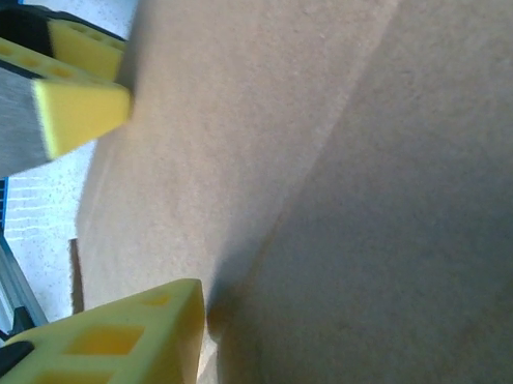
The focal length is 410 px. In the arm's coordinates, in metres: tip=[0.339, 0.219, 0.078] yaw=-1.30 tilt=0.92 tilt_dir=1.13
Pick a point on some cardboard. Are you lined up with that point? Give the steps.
Cardboard: at (363, 144)
Going straight down, the gripper lands at: (287, 297)
Gap right in the picture ≈ 0.022 m
Gap up in the picture ≈ 0.034 m
Picture right, in the arm's axes = (cos(yaw), sin(yaw)) = (cos(-1.30), sin(-1.30)) = (0.267, -0.964)
Picture up, in the arm's axes = (-sin(yaw), cos(yaw)) = (0.964, 0.267)
Move = gap right · picture right + gap up · picture up = 0.022 · (0.267, -0.964) + 0.034 · (0.964, 0.267) = (0.039, -0.012) m
New position = tip + move = (0.339, 0.219) + (0.039, -0.012) = (0.378, 0.207) m
Length of the move = √(0.039² + (-0.012)²) = 0.041 m
Lined up (within 0.02 m)? 0.041 ≥ 0.02, so no
